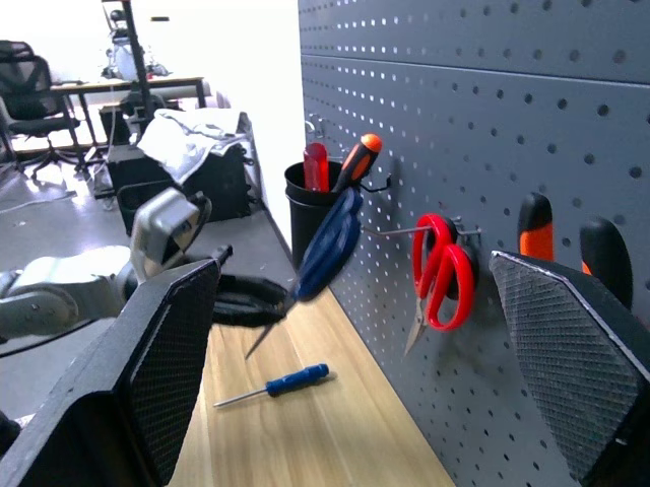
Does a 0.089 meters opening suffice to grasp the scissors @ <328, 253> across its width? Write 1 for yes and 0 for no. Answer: 1
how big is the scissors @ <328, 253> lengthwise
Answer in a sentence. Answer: I'd put the scissors @ <328, 253> at 0.113 meters.
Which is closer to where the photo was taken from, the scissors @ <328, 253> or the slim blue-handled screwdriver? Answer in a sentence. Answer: That would be the scissors.
